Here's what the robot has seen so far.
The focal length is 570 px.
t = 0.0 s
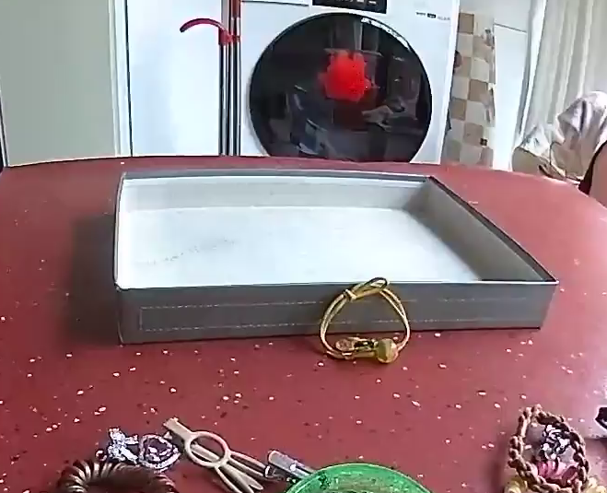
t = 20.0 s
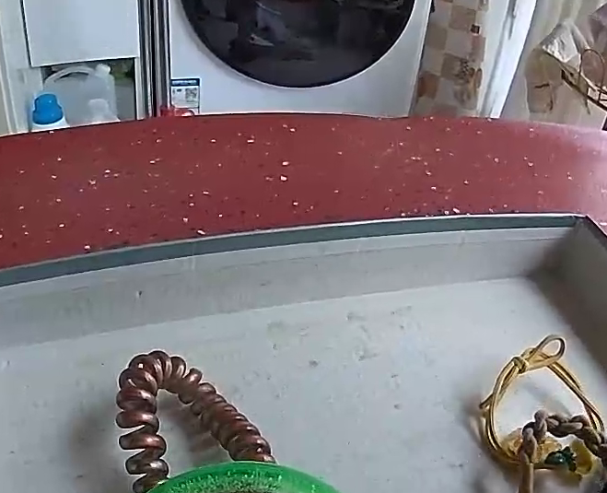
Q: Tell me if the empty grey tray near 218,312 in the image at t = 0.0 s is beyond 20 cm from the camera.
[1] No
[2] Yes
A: [2] Yes
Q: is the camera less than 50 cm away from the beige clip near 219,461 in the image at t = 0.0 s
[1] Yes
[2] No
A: [1] Yes
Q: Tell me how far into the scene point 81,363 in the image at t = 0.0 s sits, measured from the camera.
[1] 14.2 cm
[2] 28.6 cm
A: [2] 28.6 cm
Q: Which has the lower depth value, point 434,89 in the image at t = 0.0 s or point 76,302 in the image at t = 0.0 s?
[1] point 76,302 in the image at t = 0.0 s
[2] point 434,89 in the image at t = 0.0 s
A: [1] point 76,302 in the image at t = 0.0 s
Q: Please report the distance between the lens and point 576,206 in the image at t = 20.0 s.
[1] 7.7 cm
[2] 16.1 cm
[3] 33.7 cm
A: [3] 33.7 cm
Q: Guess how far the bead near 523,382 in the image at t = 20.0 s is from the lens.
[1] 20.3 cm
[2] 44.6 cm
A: [1] 20.3 cm
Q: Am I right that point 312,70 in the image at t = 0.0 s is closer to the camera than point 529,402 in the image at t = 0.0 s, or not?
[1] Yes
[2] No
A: [2] No
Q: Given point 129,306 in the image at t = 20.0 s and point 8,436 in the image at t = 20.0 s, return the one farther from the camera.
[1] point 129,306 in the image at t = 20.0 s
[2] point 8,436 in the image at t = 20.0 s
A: [1] point 129,306 in the image at t = 20.0 s
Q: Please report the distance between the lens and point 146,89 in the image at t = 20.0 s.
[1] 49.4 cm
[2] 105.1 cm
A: [2] 105.1 cm
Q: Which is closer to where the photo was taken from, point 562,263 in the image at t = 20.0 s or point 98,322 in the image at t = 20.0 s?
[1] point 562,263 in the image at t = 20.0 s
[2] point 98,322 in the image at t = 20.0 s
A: [2] point 98,322 in the image at t = 20.0 s
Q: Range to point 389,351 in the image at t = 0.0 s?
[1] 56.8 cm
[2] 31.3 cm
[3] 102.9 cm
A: [2] 31.3 cm
